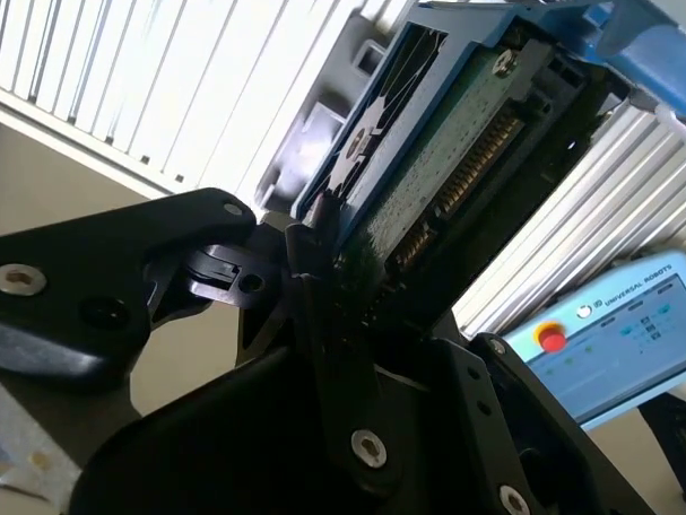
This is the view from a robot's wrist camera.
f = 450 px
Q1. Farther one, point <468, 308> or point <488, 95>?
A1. The farther one is point <468, 308>.

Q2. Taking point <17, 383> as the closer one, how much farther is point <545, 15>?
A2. By about 2.8 centimeters.

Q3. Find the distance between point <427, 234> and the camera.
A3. Its depth is about 10.4 centimeters.

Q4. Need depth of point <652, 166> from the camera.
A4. About 47.2 centimeters.

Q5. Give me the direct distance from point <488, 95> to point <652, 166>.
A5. ~48.0 centimeters

